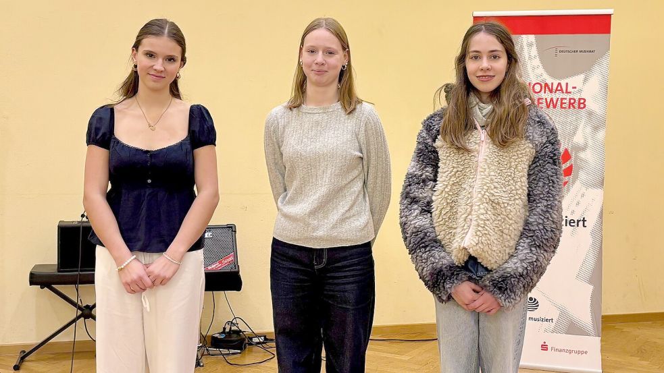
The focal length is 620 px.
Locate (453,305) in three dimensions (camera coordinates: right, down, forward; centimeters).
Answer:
(36, 36, 185)

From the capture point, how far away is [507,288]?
1763 mm

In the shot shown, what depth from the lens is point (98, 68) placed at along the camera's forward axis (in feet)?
12.9

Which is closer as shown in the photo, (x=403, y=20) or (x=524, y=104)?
(x=524, y=104)

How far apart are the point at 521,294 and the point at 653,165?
3467 mm

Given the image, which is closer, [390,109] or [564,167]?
[564,167]

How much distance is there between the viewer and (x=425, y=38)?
14.3ft

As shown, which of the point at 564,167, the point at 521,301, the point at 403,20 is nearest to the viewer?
the point at 521,301

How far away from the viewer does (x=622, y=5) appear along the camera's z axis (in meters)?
4.56

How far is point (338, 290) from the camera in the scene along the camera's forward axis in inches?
77.4

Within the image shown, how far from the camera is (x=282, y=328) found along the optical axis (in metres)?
2.02

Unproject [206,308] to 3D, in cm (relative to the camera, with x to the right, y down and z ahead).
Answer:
(-84, 82, 416)

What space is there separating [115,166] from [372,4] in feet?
9.39

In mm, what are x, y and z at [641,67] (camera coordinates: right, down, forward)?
(2294, -881, 4621)

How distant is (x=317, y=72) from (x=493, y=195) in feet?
2.19

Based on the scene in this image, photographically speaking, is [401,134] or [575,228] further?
[401,134]

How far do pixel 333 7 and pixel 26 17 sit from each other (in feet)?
6.35

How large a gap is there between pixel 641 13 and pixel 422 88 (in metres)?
1.75

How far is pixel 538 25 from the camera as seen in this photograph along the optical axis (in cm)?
340

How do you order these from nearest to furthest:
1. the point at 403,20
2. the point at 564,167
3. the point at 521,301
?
the point at 521,301
the point at 564,167
the point at 403,20

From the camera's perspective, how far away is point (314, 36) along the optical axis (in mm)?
1987

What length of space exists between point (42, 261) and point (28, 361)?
606mm

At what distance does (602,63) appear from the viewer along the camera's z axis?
3404mm
